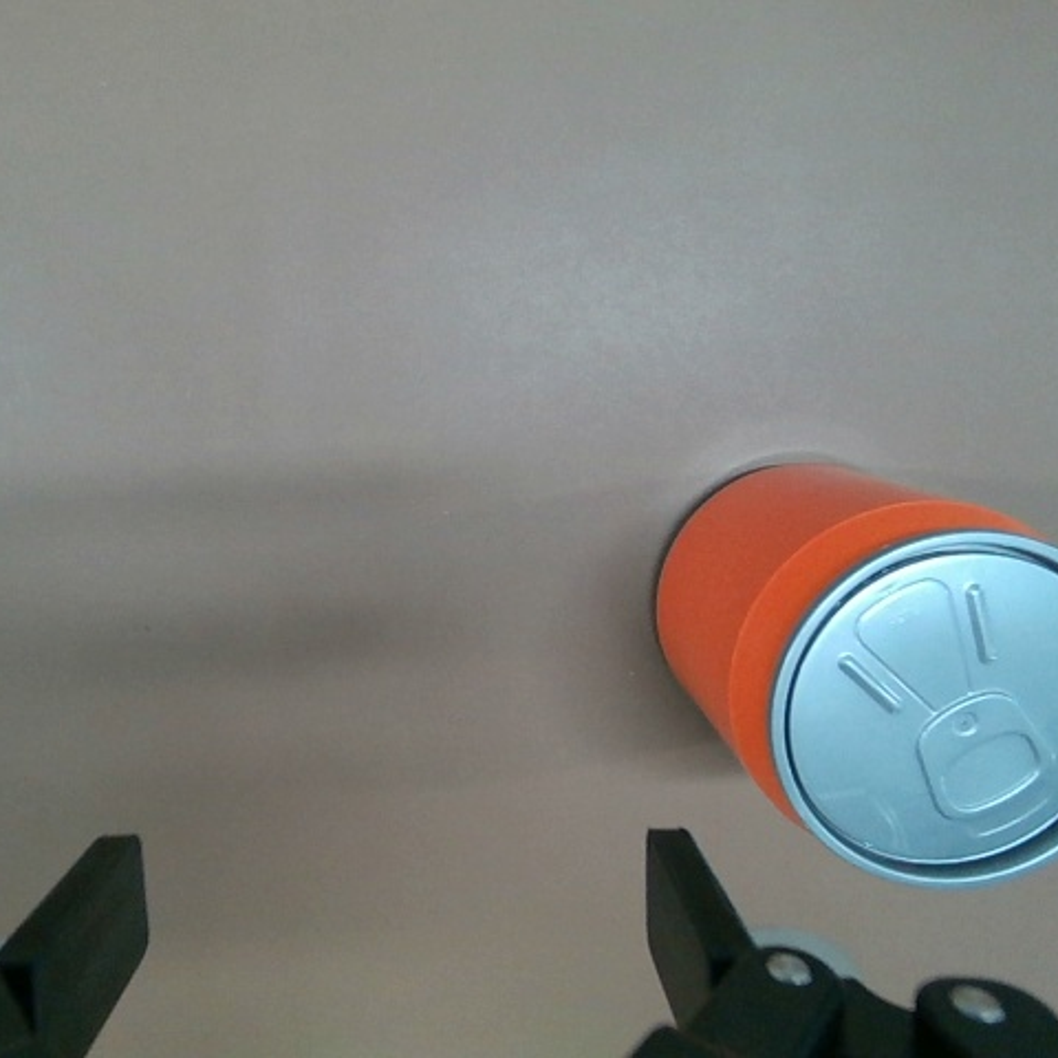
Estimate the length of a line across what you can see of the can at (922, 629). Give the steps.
Physical span ~ 16.2 cm
Opposite edges: (796, 820), (1000, 514)
Span in pixels = sqrt((1000 - 796)**2 + (820 - 514)**2) = 368 px
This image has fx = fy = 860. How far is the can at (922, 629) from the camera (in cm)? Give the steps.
Depth = focal length * physical span / span in pixels = 860 * 16.2 / 368 = 37.9 cm
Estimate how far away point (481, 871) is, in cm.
61.4
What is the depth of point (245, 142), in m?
0.53
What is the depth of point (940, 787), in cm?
37.8
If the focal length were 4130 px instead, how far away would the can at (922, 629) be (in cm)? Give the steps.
Depth = focal length * physical span / span in pixels = 4130 * 16.2 / 368 = 181.8 cm
